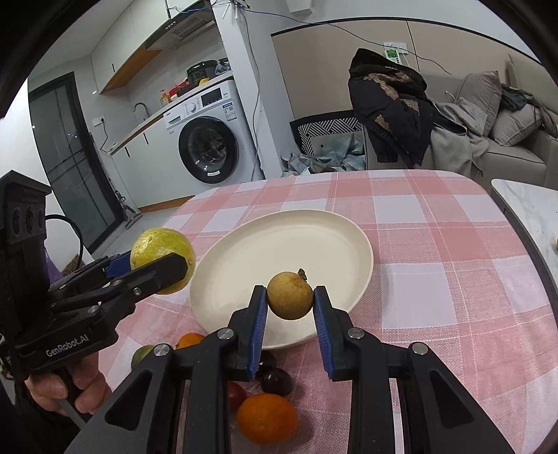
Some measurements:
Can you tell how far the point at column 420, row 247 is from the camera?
20.9 cm.
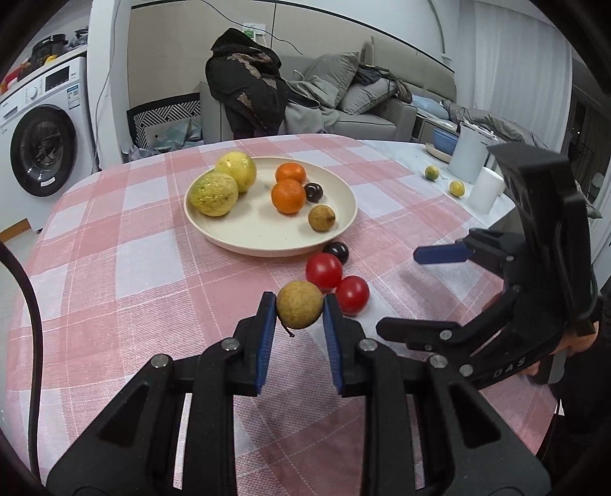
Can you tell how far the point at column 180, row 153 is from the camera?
40.6 cm.
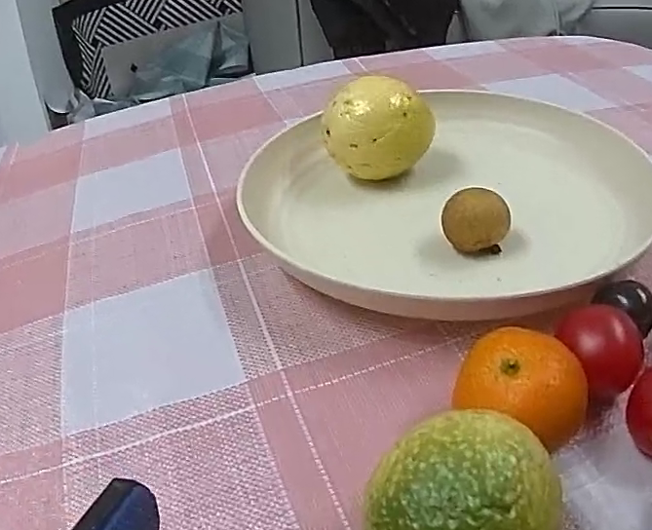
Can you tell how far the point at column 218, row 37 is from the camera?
165.8 cm.
